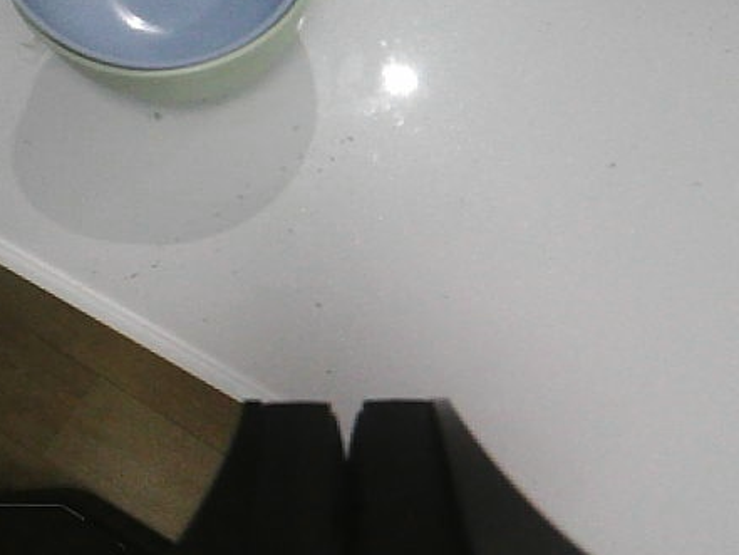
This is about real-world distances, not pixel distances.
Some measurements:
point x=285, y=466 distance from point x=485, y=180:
28.9 cm
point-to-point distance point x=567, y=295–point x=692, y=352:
5.4 cm
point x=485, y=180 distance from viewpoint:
37.0 cm
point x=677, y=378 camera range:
34.2 cm
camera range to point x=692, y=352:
34.6 cm
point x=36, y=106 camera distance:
37.7 cm
